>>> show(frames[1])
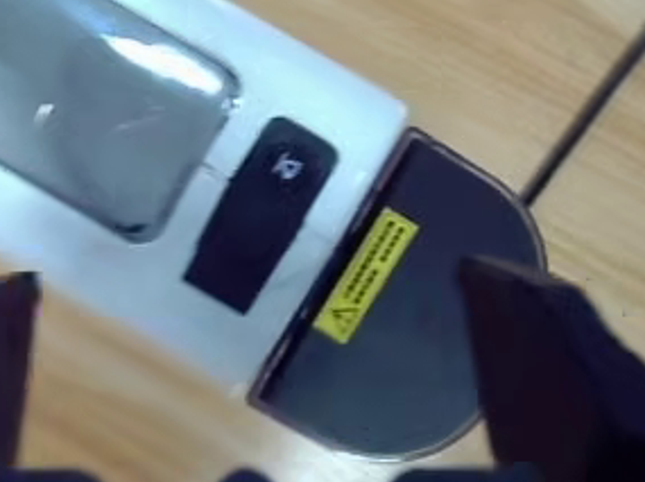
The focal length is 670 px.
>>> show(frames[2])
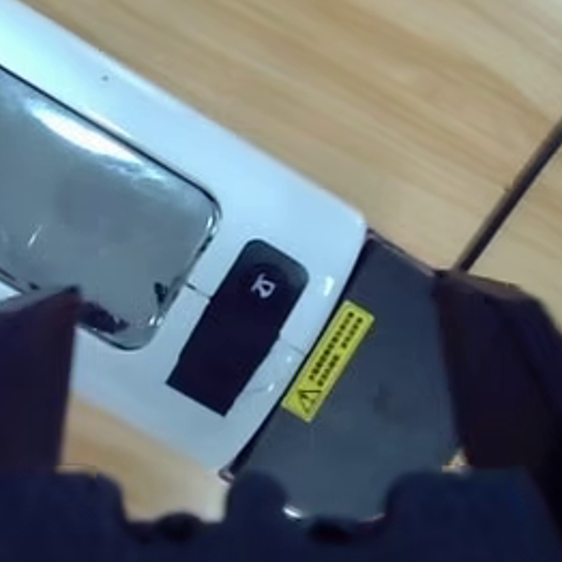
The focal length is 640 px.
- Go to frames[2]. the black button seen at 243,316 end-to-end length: 4.8 centimeters.
